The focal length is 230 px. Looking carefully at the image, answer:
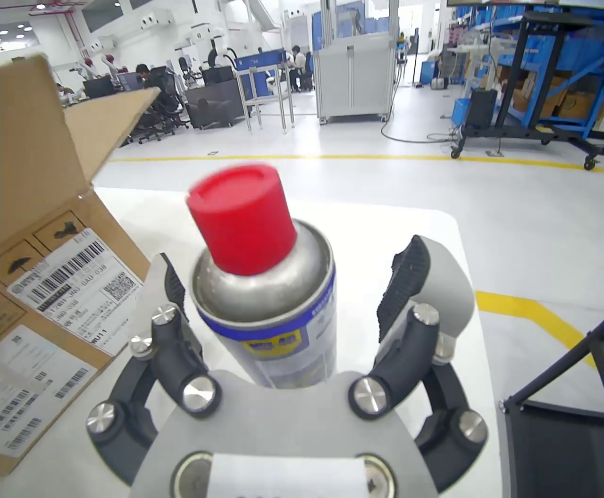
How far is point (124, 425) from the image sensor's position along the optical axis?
0.198 ft

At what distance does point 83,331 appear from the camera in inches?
8.06

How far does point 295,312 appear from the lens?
0.083m

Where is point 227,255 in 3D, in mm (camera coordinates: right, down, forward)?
(-24, 5, 82)

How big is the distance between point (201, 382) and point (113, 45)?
824.2 centimetres

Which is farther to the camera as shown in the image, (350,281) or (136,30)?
(136,30)

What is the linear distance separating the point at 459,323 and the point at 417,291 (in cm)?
1.8

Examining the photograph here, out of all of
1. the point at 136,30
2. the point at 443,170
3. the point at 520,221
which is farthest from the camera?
the point at 136,30

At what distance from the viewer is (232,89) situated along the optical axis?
3.668 meters

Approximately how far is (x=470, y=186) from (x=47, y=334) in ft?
6.519

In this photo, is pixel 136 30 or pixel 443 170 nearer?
pixel 443 170

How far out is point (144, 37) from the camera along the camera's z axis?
4918mm

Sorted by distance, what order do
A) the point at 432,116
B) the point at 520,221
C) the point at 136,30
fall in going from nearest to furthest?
the point at 520,221 → the point at 432,116 → the point at 136,30

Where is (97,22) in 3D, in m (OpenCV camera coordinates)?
(-4.776, -5.398, 4.816)

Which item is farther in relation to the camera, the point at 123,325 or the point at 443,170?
the point at 443,170

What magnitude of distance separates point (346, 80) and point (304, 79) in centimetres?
267.9

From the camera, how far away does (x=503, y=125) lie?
180.4cm

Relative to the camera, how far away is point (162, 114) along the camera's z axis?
4.113m

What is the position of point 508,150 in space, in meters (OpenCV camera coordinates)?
(1.867, -0.798, 1.789)

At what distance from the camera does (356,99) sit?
2.858 meters

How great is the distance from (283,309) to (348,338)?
0.160 m

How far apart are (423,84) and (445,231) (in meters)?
6.053

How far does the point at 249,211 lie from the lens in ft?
0.232
